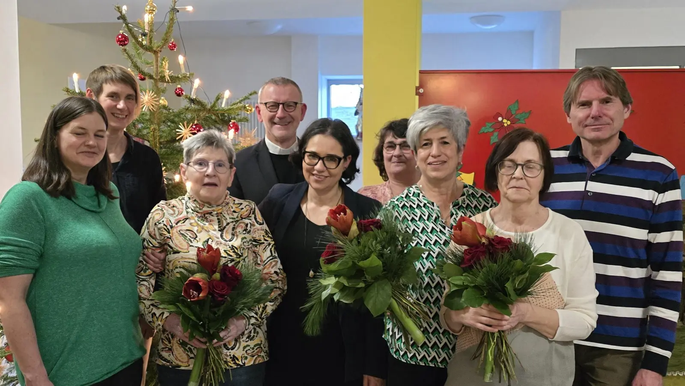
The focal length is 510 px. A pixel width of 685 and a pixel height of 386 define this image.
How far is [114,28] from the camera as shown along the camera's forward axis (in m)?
7.68

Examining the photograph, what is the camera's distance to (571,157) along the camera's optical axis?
2.08 metres

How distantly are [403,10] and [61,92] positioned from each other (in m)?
5.00

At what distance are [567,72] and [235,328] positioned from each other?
289cm

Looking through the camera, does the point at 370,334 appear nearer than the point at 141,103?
Yes

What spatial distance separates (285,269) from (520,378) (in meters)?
0.98

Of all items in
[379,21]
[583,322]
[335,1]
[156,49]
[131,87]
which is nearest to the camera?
[583,322]

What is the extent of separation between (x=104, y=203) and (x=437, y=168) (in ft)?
3.99

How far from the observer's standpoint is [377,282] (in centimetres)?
159

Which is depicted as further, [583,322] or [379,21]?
[379,21]

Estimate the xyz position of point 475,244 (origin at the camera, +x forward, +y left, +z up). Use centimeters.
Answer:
(154, -40, -15)

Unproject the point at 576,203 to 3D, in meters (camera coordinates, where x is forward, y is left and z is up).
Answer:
(2.01, -0.92, -0.04)

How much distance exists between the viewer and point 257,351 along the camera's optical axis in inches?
76.9

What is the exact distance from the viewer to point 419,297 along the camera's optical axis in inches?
73.3

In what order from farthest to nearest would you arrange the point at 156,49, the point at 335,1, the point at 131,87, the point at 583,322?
1. the point at 335,1
2. the point at 156,49
3. the point at 131,87
4. the point at 583,322

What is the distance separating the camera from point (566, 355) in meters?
1.67

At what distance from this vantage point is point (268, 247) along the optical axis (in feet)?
6.57

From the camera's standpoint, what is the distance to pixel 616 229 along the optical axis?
197 centimetres

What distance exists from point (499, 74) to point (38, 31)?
5769mm

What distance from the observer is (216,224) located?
1948 millimetres

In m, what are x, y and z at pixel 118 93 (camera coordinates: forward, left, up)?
(2.42, 1.06, 0.47)

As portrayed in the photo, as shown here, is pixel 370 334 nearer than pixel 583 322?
No

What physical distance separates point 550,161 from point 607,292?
60 centimetres
